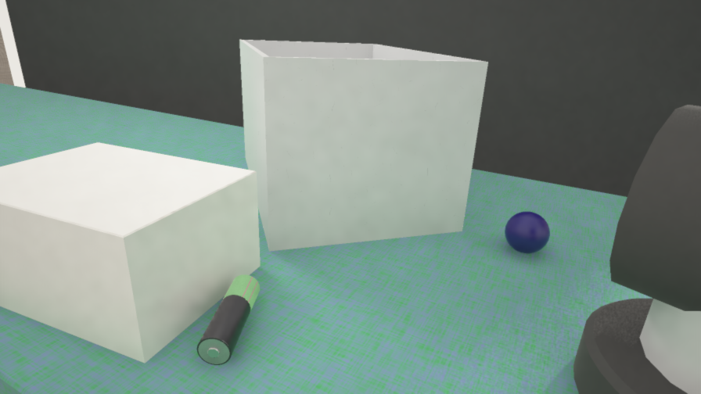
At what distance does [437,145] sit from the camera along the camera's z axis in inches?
16.00

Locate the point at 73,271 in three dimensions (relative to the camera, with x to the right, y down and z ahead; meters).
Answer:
(-0.165, 0.044, 0.257)

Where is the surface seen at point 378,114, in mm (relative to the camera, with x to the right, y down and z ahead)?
(24, -72, 378)

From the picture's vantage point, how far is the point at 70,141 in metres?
0.701

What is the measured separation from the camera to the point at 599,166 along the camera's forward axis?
708mm

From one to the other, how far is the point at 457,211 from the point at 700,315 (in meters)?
0.249

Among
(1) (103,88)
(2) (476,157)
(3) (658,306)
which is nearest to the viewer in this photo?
(3) (658,306)

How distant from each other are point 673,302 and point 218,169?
0.300 meters

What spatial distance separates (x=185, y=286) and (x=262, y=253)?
0.112 meters

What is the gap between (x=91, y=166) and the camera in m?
0.331

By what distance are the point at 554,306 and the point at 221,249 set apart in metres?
0.256

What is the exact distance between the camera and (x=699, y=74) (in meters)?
0.613

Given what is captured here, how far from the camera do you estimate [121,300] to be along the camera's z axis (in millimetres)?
249

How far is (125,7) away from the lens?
1.105m

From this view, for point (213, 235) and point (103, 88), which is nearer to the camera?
point (213, 235)

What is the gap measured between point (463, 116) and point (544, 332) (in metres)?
0.199

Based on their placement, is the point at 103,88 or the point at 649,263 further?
the point at 103,88

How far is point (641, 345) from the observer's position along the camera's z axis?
244 millimetres

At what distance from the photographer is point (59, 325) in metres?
0.284

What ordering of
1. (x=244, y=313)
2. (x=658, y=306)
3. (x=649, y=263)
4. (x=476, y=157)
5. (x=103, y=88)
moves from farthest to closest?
(x=103, y=88), (x=476, y=157), (x=244, y=313), (x=658, y=306), (x=649, y=263)

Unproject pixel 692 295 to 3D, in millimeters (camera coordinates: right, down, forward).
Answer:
(155, 45, 197)

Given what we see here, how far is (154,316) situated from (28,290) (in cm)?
9.6
